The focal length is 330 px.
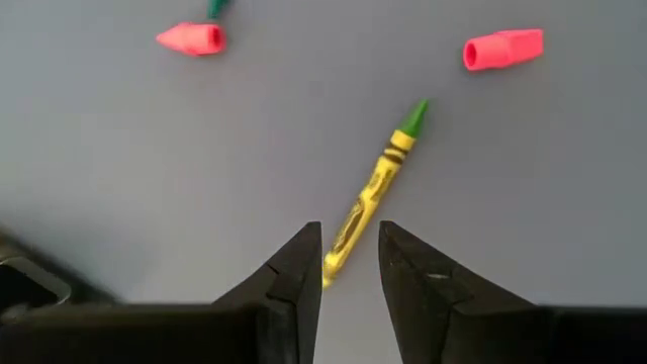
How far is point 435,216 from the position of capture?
13.7 centimetres

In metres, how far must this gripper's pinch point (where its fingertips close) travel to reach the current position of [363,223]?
0.031

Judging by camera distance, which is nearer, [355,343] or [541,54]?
[541,54]

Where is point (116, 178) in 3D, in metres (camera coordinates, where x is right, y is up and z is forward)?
(-0.109, 0.001, 0.173)

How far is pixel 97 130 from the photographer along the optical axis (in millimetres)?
167

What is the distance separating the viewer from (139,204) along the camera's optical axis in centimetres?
17.5

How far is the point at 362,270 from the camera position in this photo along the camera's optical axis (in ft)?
0.502

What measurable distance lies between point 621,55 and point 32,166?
0.275 m

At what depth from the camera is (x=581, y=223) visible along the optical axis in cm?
12.3

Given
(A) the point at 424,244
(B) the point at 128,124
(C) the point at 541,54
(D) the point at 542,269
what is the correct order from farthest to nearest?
1. (B) the point at 128,124
2. (D) the point at 542,269
3. (C) the point at 541,54
4. (A) the point at 424,244

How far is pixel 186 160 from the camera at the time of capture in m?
0.159

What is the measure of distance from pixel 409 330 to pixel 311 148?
83mm

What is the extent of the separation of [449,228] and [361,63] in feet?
0.248

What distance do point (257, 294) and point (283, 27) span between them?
0.350ft

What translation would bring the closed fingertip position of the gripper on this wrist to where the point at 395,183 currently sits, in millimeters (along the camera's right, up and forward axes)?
(19, 17, 28)

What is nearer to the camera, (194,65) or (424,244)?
(424,244)

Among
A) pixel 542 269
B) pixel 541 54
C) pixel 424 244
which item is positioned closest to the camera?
pixel 424 244

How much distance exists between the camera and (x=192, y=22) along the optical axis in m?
0.138

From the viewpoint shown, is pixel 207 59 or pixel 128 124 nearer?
pixel 207 59

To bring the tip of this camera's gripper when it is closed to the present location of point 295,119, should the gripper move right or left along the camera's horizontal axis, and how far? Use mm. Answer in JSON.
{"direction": "left", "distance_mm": 22}

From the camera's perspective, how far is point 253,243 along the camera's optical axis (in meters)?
0.164

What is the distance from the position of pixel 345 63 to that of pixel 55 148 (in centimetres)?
16.4

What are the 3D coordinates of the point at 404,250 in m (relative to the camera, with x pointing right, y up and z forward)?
(0.020, -0.017, 0.082)

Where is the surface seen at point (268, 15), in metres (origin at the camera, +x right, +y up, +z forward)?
(-0.022, 0.065, 0.129)

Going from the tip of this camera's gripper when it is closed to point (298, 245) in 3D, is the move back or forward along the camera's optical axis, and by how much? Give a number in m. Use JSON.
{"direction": "back", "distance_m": 0.026}

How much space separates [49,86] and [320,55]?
0.143 m

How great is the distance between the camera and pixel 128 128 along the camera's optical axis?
0.530 ft
